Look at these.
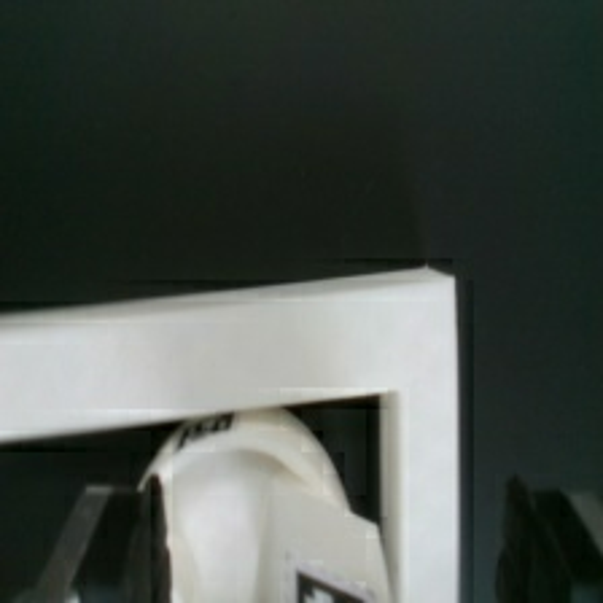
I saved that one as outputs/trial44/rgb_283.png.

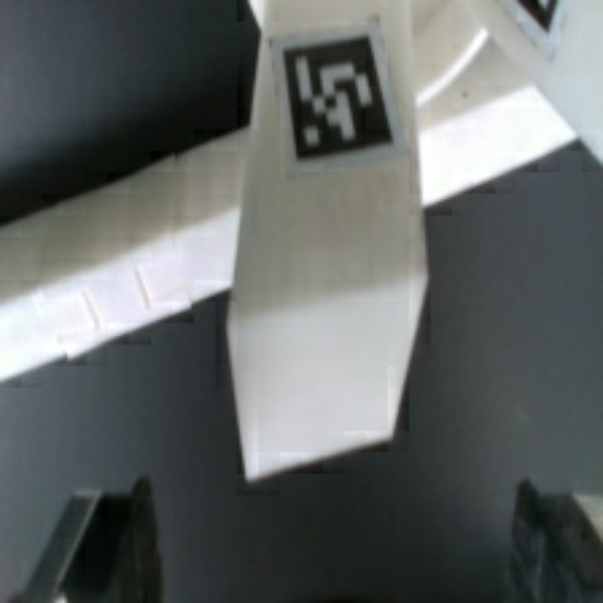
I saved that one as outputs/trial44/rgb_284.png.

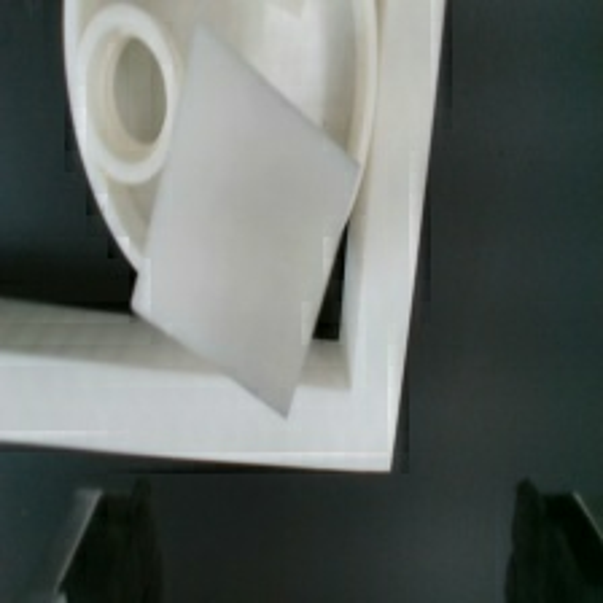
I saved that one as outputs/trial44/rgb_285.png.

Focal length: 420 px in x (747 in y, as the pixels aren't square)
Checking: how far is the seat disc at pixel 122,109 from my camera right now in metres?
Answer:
Estimated at 0.162 m.
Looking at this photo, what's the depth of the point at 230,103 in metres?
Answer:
About 0.083 m.
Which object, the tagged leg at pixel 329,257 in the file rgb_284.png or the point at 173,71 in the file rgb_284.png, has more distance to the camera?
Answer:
I think the point at 173,71 in the file rgb_284.png.
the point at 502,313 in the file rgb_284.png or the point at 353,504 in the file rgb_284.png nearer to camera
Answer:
The point at 502,313 in the file rgb_284.png, I think.
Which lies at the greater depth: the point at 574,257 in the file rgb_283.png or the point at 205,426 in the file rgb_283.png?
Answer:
The point at 574,257 in the file rgb_283.png lies farther out.
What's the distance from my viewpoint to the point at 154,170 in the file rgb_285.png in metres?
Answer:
Roughly 0.145 m.
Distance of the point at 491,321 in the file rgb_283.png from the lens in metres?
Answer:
0.174 m, roughly.
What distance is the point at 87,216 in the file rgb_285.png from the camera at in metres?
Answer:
About 0.174 m from the camera.
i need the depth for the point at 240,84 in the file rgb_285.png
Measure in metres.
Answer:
0.083 m.
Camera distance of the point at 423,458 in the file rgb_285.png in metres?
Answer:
Close to 0.211 m.
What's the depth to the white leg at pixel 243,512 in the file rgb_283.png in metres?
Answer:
About 0.163 m.
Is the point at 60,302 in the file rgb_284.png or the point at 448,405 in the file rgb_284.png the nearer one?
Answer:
The point at 60,302 in the file rgb_284.png is closer.
